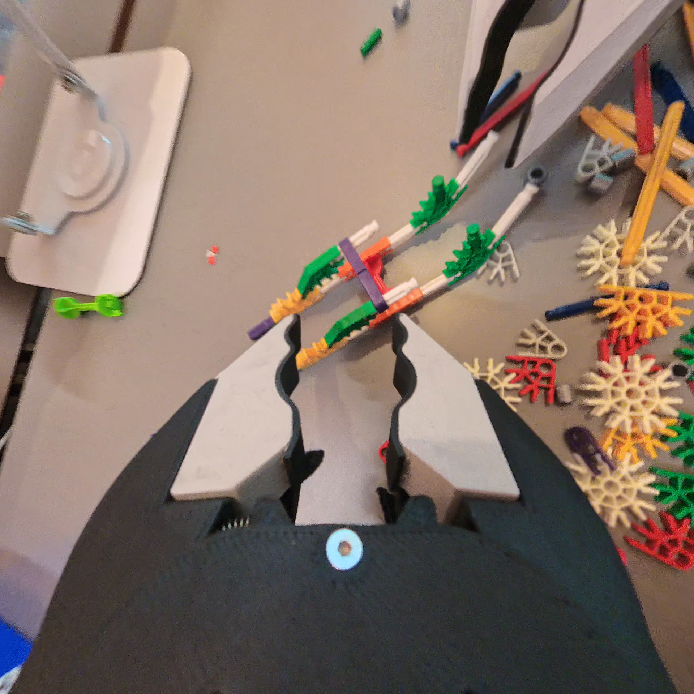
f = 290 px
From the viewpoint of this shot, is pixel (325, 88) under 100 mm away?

no

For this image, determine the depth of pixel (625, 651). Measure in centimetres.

Estimated at 4.2 cm.

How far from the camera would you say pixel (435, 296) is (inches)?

It's 7.2 in away.

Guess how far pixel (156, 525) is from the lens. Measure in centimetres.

5.6 cm, roughly.

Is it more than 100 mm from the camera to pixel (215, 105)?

yes

